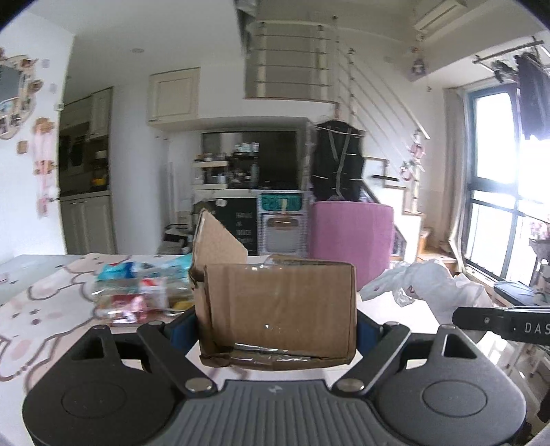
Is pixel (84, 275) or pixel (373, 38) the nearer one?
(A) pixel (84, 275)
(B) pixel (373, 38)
A
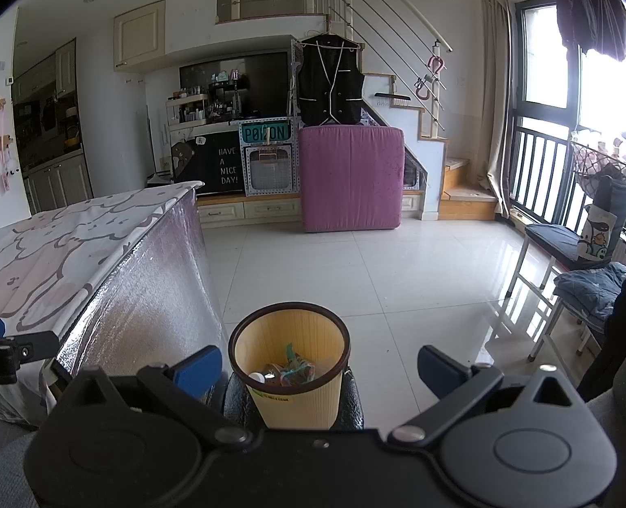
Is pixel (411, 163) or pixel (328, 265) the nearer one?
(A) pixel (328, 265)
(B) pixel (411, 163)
A
